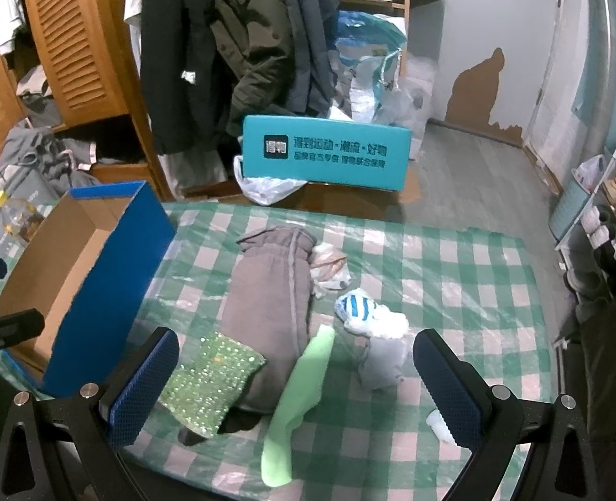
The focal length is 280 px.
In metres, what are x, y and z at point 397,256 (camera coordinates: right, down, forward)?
(0.130, 0.009, 0.395)

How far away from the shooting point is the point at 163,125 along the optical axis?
575mm

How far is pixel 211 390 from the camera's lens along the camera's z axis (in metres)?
0.236

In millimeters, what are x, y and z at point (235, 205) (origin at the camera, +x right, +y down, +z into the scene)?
(-119, -74, 447)

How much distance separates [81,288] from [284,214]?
1.007ft

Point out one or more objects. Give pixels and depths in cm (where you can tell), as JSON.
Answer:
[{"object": "sparkly green cloth", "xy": [212, 379], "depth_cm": 24.4}, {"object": "grey sock", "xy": [383, 359], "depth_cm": 27.4}, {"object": "small white tube", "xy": [441, 427]}, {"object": "teal box", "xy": [326, 153], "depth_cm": 54.0}, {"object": "light green sock", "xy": [297, 404], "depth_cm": 24.9}, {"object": "crumpled plastic wrapper", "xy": [329, 265], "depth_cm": 36.5}]

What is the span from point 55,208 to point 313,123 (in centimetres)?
51.5

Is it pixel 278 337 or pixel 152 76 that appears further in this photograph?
pixel 152 76

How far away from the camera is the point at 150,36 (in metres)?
0.430

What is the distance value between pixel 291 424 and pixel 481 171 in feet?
4.533

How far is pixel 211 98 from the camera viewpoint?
0.553 m

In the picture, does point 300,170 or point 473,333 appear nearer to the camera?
point 473,333

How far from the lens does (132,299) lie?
12.67 inches

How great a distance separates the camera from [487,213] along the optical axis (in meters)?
0.980

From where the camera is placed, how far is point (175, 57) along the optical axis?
18.89 inches

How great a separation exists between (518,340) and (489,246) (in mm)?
158

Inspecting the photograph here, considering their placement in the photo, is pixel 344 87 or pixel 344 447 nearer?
pixel 344 447

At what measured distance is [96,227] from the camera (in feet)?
1.462
